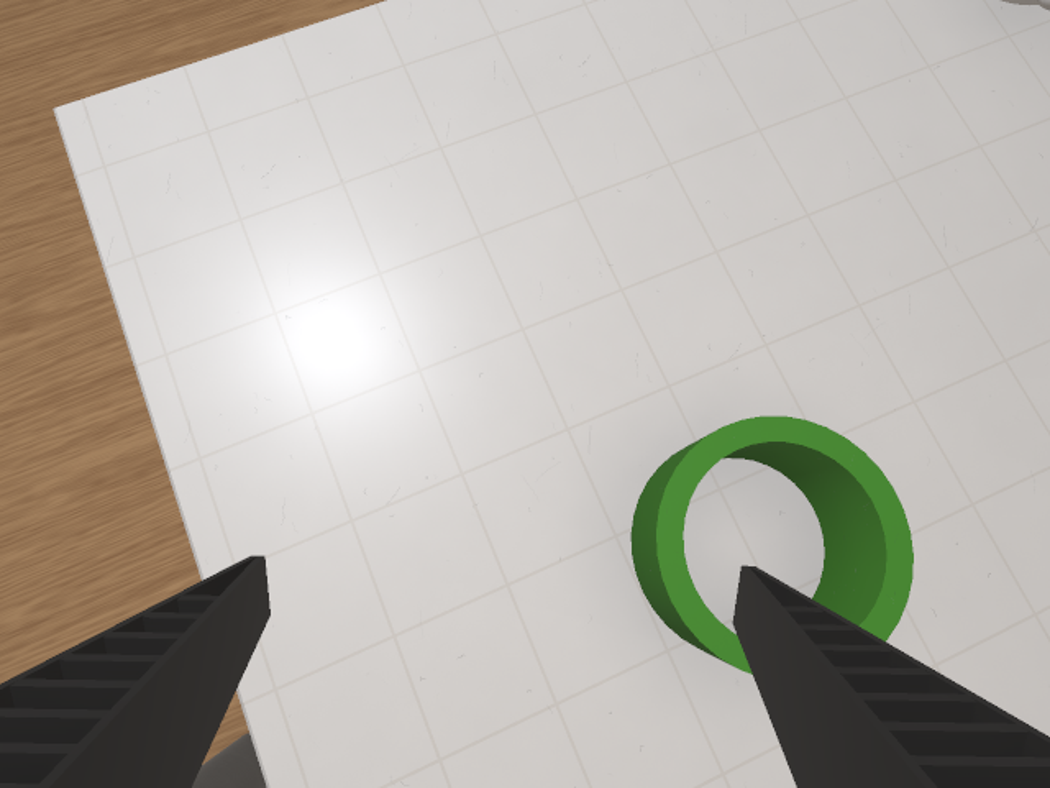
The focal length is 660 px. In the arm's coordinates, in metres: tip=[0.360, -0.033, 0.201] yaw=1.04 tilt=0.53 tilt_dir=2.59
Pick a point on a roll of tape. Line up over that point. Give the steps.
Roll of tape: pixel (839, 506)
Spot straight below the gripper: (502, 570)
Error right in the picture ≈ 0.139 m
Error up in the picture ≈ 0.028 m
Picture right, in the arm's axes = (cos(yaw), sin(yaw)) = (cos(1.04), sin(1.04)) = (0.506, 0.862)
Picture up, in the arm's axes = (-sin(yaw), cos(yaw)) = (-0.862, 0.506)
Move = error right × picture right + error up × picture up = 0.139 × (0.506, 0.862) + 0.028 × (-0.862, 0.506) = (0.046, 0.134) m
Target = tip + move = (0.360, -0.033) + (0.046, 0.134) = (0.406, 0.101) m
Length of the move = √(0.046² + 0.134²) = 0.142 m
Lined up before the move (within 0.02 m)? 0.142 ≥ 0.02, so no
